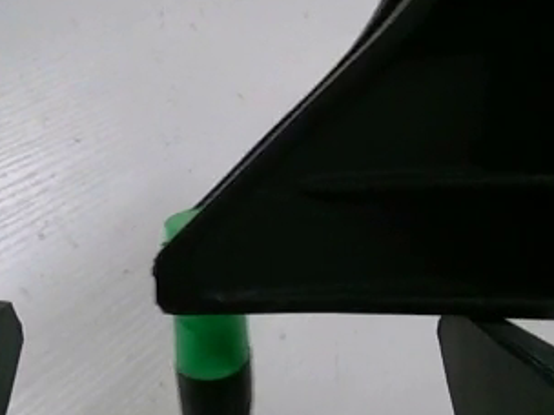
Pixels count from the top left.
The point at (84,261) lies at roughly 0.30 m from the camera.
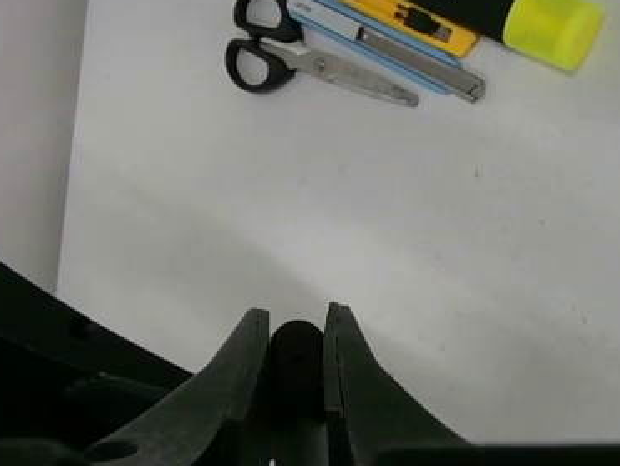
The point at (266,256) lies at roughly 0.42 m from the camera.
